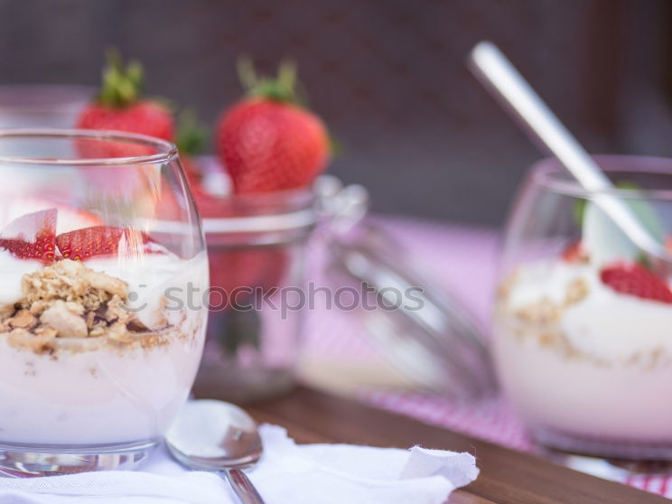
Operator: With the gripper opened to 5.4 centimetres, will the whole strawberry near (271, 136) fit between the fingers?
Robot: yes
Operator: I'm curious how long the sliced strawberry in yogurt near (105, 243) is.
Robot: 2.7 centimetres
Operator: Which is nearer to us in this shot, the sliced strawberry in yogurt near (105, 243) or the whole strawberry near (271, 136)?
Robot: the sliced strawberry in yogurt
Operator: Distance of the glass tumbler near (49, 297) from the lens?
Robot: 36.0 centimetres
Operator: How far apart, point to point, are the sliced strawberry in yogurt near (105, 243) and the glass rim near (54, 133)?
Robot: 5.7 centimetres
